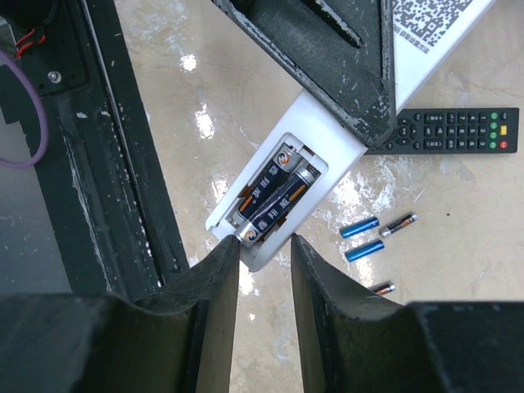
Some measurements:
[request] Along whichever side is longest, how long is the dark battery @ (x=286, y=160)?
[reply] My estimate is 0.044 metres.
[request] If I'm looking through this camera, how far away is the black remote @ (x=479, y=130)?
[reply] Approximately 0.326 metres.
